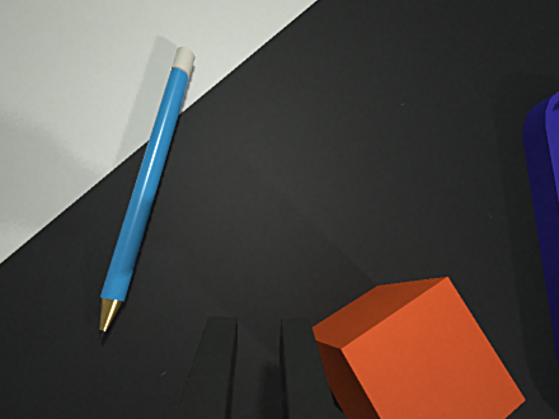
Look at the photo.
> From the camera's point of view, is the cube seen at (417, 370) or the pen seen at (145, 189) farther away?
the pen
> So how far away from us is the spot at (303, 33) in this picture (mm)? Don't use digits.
one hundred seventy-nine millimetres
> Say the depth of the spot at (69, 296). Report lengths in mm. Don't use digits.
one hundred eleven millimetres
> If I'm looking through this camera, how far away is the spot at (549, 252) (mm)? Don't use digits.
one hundred sixty millimetres
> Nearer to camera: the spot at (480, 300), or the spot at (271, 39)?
the spot at (480, 300)
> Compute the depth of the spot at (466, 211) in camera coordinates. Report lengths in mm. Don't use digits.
one hundred sixty-three millimetres
